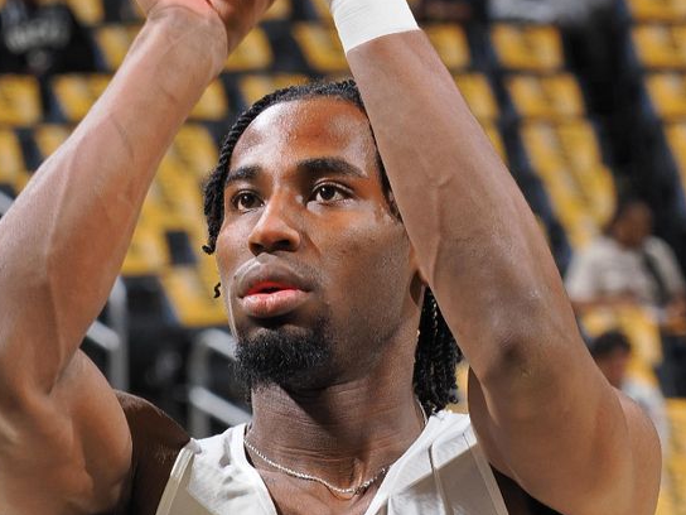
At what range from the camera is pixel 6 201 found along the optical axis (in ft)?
55.8

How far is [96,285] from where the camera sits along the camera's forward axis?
4.10 metres

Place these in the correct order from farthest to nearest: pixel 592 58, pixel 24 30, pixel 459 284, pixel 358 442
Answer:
1. pixel 592 58
2. pixel 24 30
3. pixel 358 442
4. pixel 459 284

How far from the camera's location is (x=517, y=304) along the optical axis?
401cm

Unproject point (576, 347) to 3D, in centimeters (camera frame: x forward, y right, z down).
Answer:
(406, 28, 11)

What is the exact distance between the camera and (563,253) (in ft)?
60.9

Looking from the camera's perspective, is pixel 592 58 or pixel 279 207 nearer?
pixel 279 207

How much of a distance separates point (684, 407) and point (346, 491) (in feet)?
37.8

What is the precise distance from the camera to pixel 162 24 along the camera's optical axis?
4.43 meters

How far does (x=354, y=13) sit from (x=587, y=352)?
55 cm

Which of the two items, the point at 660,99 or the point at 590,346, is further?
the point at 660,99

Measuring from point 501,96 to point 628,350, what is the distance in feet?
26.7

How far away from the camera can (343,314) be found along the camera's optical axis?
15.3 ft

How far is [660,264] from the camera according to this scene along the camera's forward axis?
1767 centimetres

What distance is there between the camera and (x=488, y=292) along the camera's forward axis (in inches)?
159

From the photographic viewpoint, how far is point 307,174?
4.73 meters

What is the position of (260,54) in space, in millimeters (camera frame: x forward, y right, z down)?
(20909, -507, -1242)

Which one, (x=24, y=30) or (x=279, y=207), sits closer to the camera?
(x=279, y=207)

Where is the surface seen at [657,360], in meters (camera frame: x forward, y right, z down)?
(17.05, 1.57, 0.51)

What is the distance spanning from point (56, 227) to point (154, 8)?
554 millimetres

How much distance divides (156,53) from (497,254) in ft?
1.89

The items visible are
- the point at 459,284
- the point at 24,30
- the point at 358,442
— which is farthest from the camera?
the point at 24,30

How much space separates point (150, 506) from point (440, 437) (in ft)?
1.56
